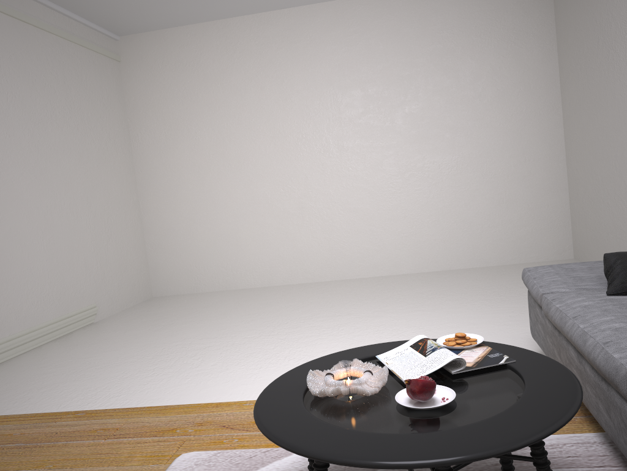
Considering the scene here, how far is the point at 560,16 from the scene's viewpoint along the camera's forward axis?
5.69 meters

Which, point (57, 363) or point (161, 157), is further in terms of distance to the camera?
point (161, 157)

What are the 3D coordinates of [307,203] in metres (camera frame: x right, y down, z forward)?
(-0.33, -0.39, 6.46)

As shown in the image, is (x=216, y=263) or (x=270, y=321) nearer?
(x=270, y=321)

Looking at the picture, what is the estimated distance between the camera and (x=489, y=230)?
20.4 ft

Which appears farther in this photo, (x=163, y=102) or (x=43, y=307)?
(x=163, y=102)

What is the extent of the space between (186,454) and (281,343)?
5.50 ft

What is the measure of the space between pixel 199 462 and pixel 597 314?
169cm

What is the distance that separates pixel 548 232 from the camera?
241 inches

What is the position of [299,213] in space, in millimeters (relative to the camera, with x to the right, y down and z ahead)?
(-432, -275, 6492)

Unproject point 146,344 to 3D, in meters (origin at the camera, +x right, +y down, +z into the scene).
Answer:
(-1.52, 0.88, 4.38)

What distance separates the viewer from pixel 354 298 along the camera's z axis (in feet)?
17.3

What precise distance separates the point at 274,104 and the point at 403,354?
16.5ft

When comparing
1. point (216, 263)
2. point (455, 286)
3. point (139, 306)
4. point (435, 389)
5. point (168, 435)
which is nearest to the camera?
point (435, 389)

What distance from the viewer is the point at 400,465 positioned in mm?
1170

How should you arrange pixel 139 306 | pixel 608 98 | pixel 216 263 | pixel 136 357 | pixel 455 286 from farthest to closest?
pixel 216 263, pixel 139 306, pixel 455 286, pixel 608 98, pixel 136 357

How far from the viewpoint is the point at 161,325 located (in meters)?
5.07

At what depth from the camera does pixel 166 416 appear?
278cm

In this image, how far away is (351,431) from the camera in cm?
135

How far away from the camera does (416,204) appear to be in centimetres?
629

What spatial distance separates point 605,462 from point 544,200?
461 centimetres

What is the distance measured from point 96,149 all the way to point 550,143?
500 cm

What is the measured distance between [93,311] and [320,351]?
304cm
